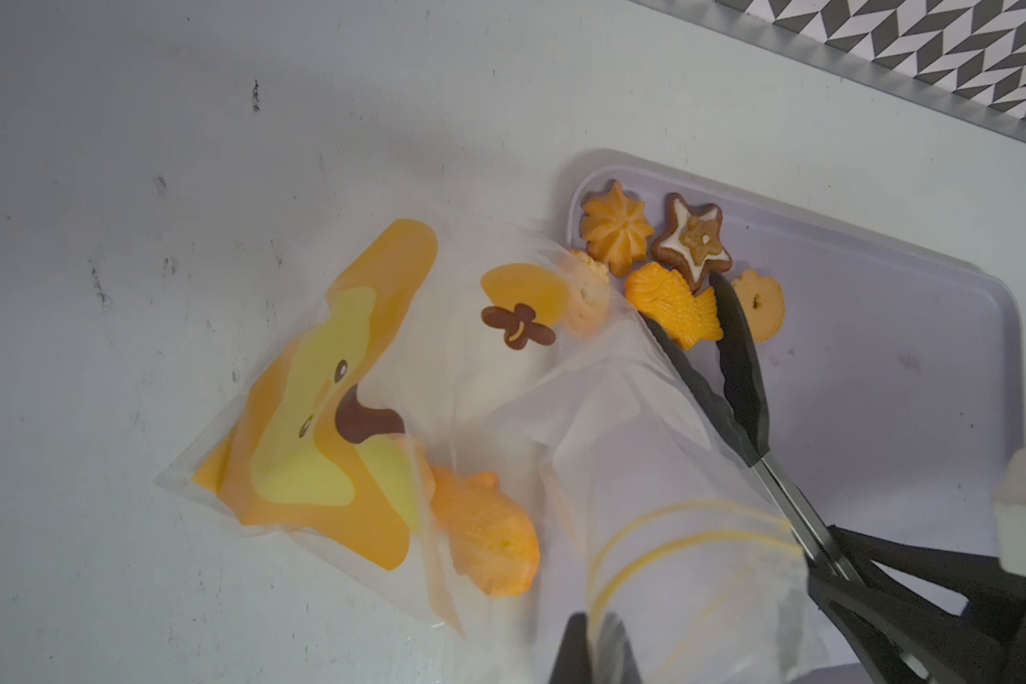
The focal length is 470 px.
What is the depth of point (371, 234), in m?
0.227
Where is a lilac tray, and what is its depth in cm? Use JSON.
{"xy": [893, 354], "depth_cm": 34.7}
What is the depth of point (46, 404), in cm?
17.9
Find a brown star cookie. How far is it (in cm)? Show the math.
Pixel: (689, 246)
Endpoints: (684, 277), (708, 205)
Size in the image = √((708 − 684)² + (277 − 205)²) = 76 px
True size ≈ 4.8 cm
Depth = focal length × true size / size in the image = 470 × 4.8 / 76 = 29.7 cm
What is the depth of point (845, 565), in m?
0.228
